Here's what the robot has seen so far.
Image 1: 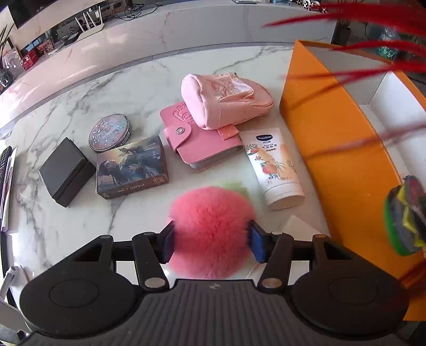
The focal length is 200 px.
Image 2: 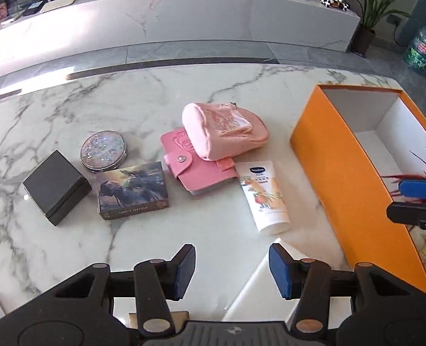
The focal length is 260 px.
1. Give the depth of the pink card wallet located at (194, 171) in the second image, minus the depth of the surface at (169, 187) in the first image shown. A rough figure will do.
8 centimetres
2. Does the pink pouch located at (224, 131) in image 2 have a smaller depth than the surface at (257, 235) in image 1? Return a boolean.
false
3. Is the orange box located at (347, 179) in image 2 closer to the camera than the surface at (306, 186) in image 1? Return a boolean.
false
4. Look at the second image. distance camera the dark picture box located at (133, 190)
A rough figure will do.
around 30 centimetres
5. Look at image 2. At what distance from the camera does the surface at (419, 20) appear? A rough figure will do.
around 140 centimetres
